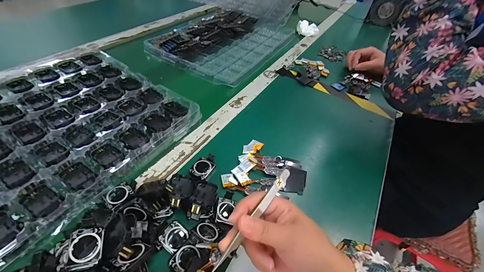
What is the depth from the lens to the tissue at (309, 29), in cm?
83.2
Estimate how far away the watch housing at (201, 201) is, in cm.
31.6
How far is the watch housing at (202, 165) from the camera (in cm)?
37.3
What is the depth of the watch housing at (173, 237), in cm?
28.3
